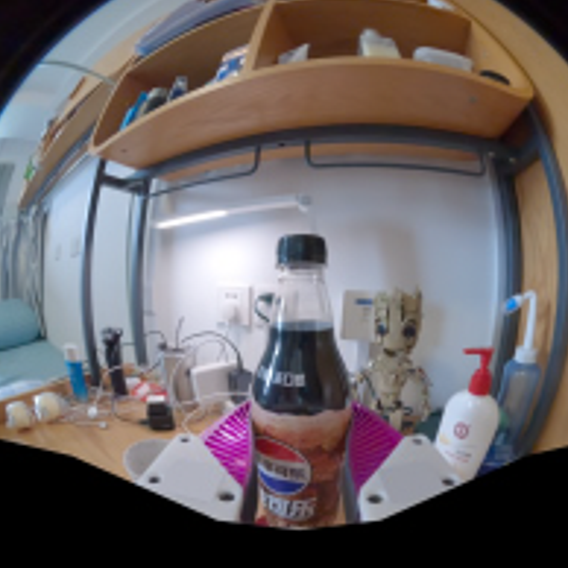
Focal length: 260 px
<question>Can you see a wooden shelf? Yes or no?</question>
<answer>Yes.</answer>
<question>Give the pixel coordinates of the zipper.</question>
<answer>Zipper not visible.</answer>
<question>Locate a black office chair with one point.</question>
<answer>Not in frame.</answer>
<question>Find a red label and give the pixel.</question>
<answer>(461, 431)</answer>
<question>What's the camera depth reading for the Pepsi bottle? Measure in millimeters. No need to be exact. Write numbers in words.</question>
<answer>Ninety-eight millimetres.</answer>
